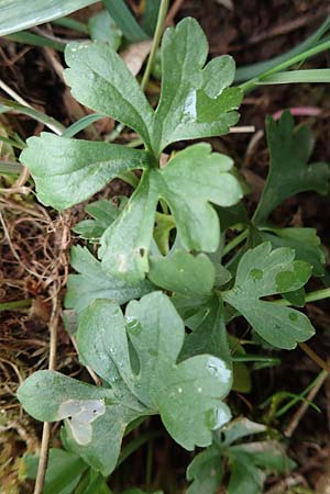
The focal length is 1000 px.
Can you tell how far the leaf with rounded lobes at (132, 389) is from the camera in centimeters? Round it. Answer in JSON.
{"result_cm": 28}
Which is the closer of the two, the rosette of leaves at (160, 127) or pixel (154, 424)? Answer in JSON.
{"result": "rosette of leaves at (160, 127)"}
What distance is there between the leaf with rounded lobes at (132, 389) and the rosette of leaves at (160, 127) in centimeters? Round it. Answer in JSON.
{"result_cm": 7}
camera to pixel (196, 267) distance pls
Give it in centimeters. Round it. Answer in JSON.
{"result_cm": 26}
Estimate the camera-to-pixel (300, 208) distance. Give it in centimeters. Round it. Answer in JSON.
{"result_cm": 35}
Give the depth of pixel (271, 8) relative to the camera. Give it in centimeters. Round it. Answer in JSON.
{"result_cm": 36}
